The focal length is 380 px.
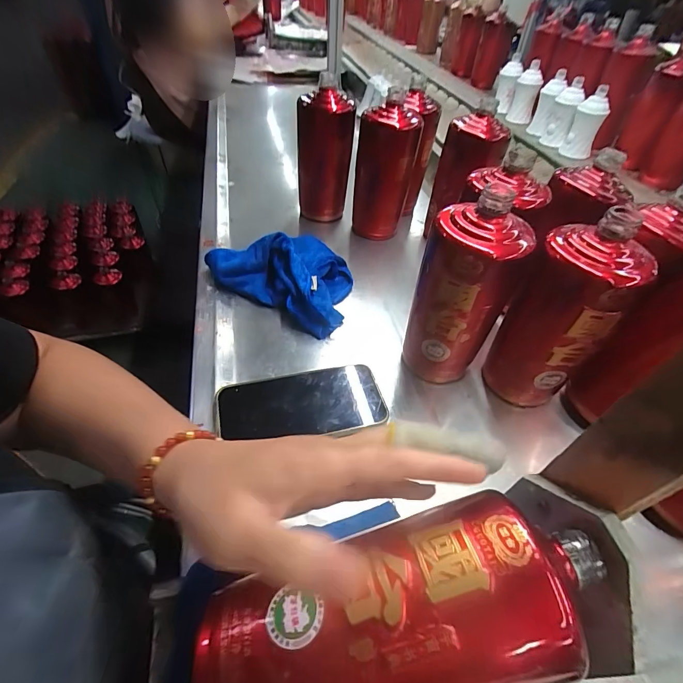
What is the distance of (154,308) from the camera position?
52.93 inches

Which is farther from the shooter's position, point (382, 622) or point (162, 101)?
point (162, 101)

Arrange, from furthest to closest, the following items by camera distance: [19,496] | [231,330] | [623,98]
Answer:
[623,98], [231,330], [19,496]

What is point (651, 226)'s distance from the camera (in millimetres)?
332

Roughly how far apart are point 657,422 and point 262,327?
37.0 cm

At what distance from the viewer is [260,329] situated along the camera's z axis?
0.446 m

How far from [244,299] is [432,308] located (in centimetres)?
24.7

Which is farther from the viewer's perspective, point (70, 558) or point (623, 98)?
point (623, 98)

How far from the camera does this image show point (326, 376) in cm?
39.1

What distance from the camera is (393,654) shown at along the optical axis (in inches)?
6.17

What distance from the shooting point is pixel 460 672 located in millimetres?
164

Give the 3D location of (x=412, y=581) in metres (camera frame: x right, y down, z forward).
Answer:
(0.032, 0.108, 0.169)

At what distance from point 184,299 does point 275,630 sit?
4.567ft

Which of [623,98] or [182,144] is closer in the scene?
[623,98]

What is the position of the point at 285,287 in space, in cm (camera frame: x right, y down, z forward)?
(-6.7, -6.6, 45.6)

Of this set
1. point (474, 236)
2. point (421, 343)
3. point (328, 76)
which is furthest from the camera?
point (328, 76)

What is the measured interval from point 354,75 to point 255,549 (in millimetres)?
1383

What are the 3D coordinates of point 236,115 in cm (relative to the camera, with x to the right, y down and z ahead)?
(-33.2, -71.6, 118.9)

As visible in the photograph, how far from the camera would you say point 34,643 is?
0.181 m

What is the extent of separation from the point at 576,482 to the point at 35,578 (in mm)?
297

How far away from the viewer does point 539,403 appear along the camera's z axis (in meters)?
0.393

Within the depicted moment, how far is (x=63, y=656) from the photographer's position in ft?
0.623

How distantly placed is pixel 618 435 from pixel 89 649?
299mm
